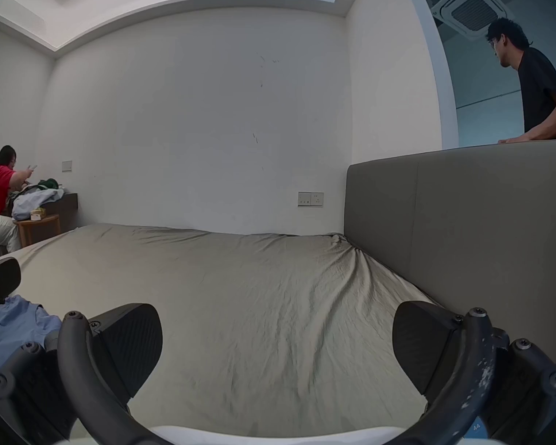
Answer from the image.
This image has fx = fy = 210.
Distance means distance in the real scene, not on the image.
How far is the spot at (419,207) located from the spot at (136,236)? Reply in plain English. Answer: The spot at (136,236) lies at a distance from the spot at (419,207) of about 1.49 meters.
please estimate depth for the spot at (329,253)
Reply in plain English. Answer: From the viewpoint of this photo, the spot at (329,253) is 1.07 meters away.
how far between the spot at (278,357) and the spot at (329,253)
Reply in plain English. Answer: From the spot at (278,357) to the spot at (329,253) it is 0.74 meters.
